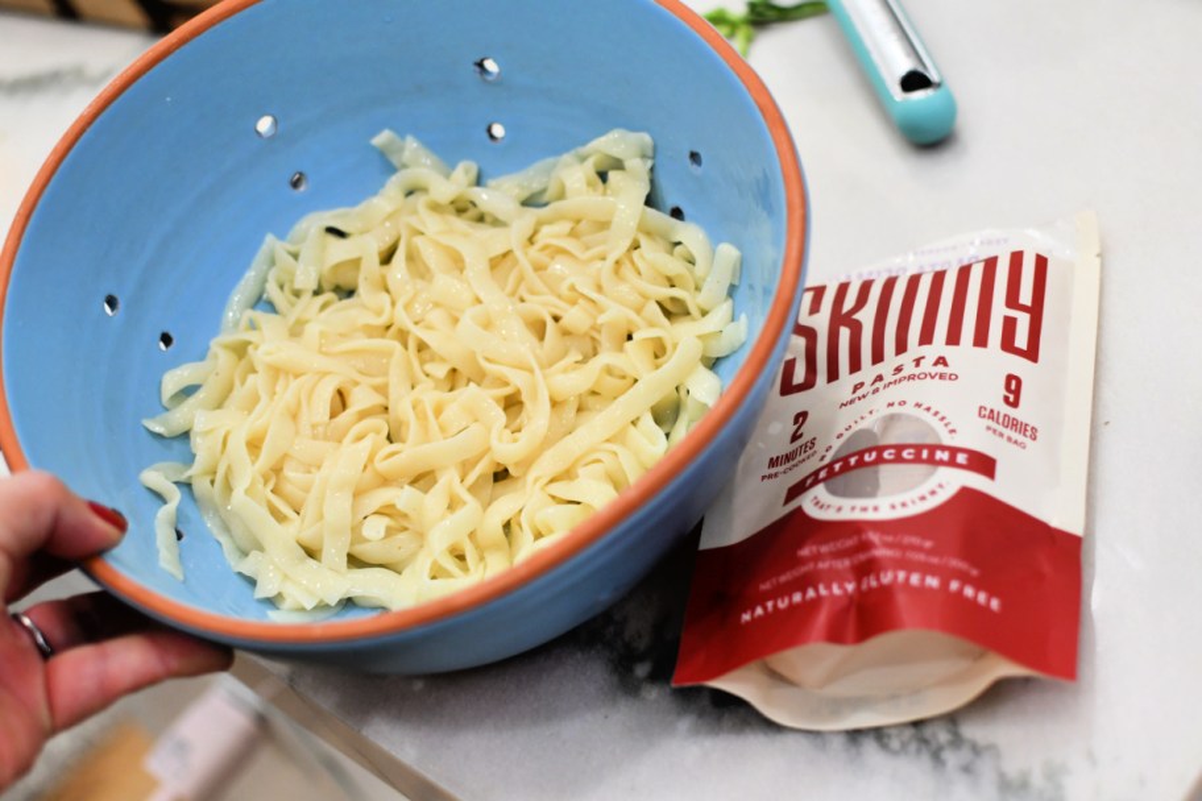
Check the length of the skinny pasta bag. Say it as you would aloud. One hundred ninety-five millimetres
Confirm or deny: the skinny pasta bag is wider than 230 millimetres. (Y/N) N
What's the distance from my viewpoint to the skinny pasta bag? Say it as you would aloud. Five hundred twenty-four millimetres
